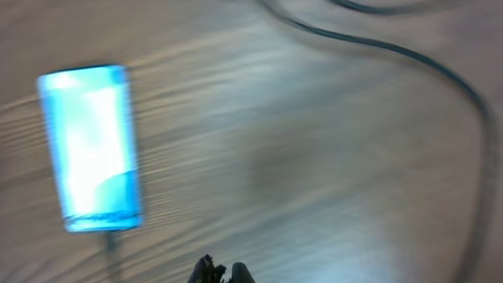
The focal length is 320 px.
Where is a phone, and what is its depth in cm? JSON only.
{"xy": [83, 93], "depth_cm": 29.8}
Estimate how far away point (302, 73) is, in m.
0.28
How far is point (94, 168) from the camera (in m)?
0.31
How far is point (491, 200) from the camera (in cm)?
28.4
